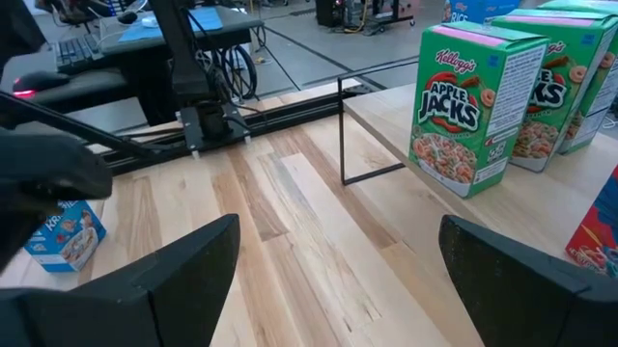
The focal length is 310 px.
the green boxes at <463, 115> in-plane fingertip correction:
right: 3.9 inches, then up: 0.7 inches
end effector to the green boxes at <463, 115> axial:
5.3 inches
